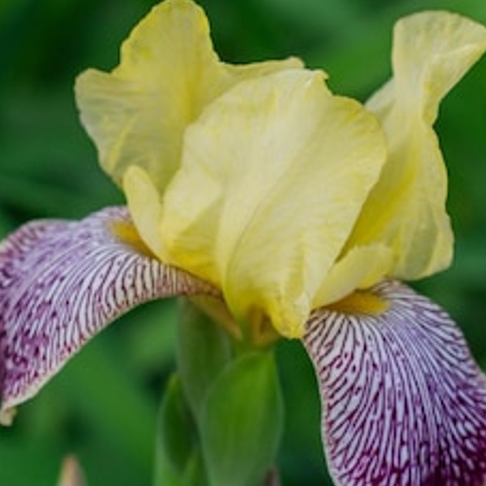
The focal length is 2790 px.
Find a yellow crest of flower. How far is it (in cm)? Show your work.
Location: (277, 161)
Opposite edges: (88, 131), (444, 187)
Size in the image = √((444 - 88)² + (187 - 131)²) = 360 px
Physical size ≈ 6.3 cm
Depth = focal length · physical size / size in the image = 2790 · 6.3 / 360 = 48.8 cm
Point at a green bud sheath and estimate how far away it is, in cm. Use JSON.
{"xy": [180, 484], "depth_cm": 51.2}
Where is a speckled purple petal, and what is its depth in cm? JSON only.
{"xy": [405, 412], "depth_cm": 46.4}
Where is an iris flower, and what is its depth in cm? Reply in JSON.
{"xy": [270, 251], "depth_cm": 48.3}
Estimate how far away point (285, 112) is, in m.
0.482
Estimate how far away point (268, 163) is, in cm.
48.4
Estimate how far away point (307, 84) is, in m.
0.479
